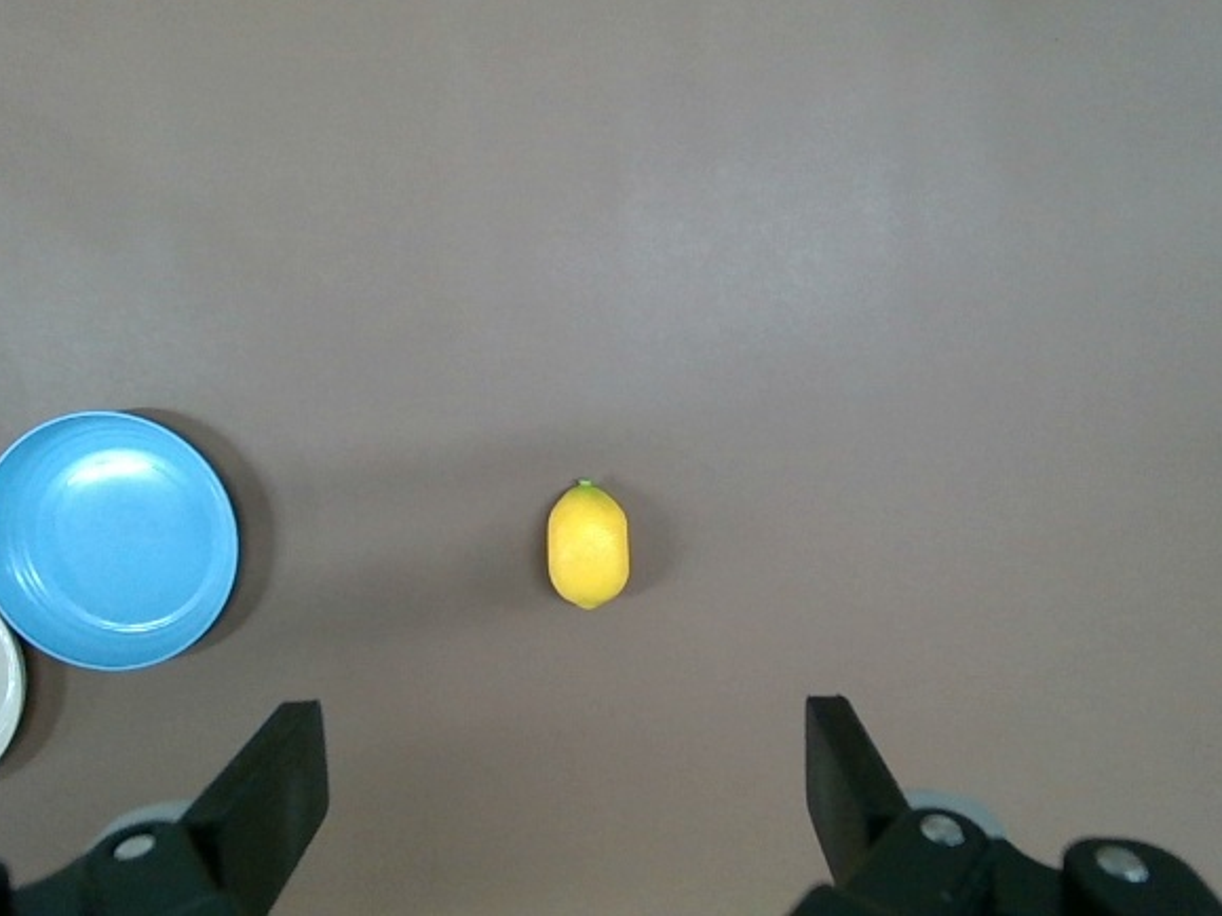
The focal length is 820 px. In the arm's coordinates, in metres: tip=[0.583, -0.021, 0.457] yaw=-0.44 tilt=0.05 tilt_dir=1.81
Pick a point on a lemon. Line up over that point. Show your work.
Lemon: at (585, 535)
Going straight down, the gripper lands at: (621, 445)
Gap right in the image ≈ -0.024 m
Gap up in the image ≈ -0.057 m
Image right, in the arm's axes = (cos(yaw), sin(yaw)) = (cos(-0.44), sin(-0.44)) = (0.905, -0.426)
Image up, in the arm's axes = (-sin(yaw), cos(yaw)) = (0.426, 0.905)
Move = gap right × image right + gap up × image up = -0.024 × (0.905, -0.426) + (-0.057) × (0.426, 0.905) = (-0.046, -0.041) m
Goal = tip + move = (0.583, -0.021) + (-0.046, -0.041) = (0.537, -0.062) m
Length of the move = √((-0.046)² + (-0.041)²) = 0.062 m
Lined up before the move (within 0.02 m)? 0.062 ≥ 0.02, so no
